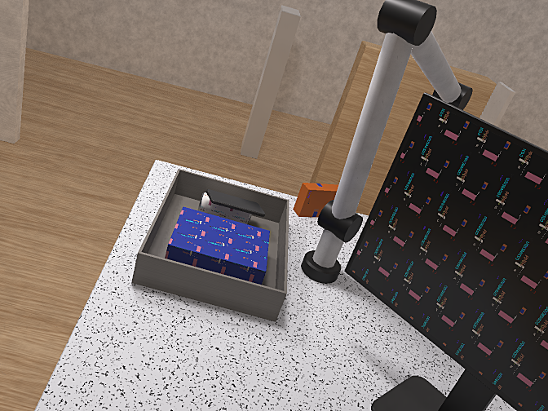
Please report the distance between the lens and the phone at (235, 203). A rough figure will do. Answer in a sentence. -> I'd say 128 centimetres.
Please report the distance between the lens and the spot at (192, 258). A rough figure will do. Answer in a sentence. -> I'd say 109 centimetres.
Please report the distance between the lens and the box at (219, 245). A rough figure will do. Answer in a sentence. -> I'd say 112 centimetres.
Please report the distance between the lens and the spot at (184, 246). A rough figure will do. Answer in a sentence. -> I'd say 108 centimetres.
Please report the distance between the lens and the spot at (519, 343). A rough figure will do. Answer in a sentence. -> I'd say 82 centimetres.
Please report the distance between the lens and the spot at (195, 191). A rough figure will do. Answer in a sentence. -> I'd say 138 centimetres.
